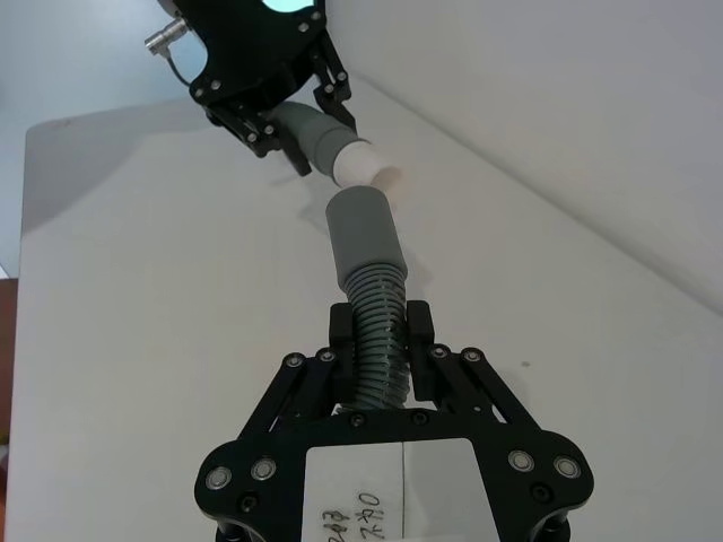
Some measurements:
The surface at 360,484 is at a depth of 10.2 cm.
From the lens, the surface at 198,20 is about 24.6 cm away.
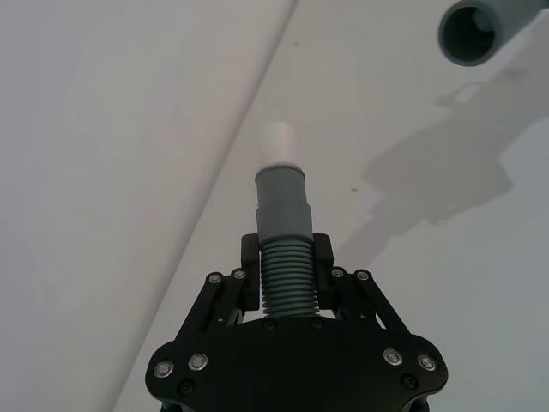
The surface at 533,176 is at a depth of 26.6 cm.
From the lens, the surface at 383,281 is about 25.0 cm away.
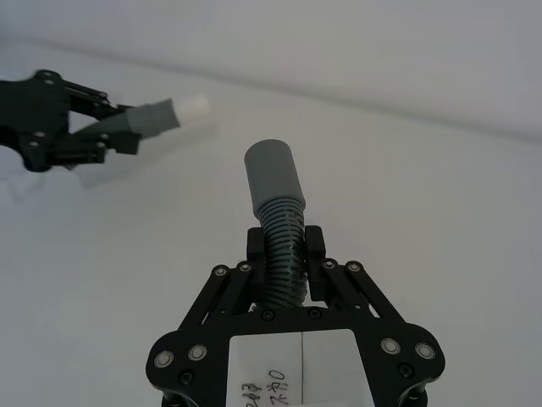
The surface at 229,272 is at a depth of 15.1 cm.
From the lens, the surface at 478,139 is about 30.0 cm away.
